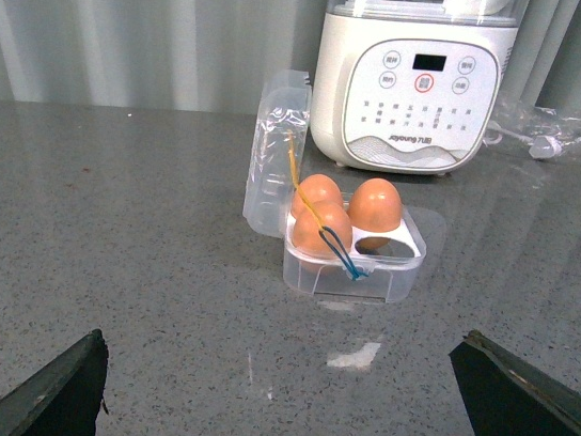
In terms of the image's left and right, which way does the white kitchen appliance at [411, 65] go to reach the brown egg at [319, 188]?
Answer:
left
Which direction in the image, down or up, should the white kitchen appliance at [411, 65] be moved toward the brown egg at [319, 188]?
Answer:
down
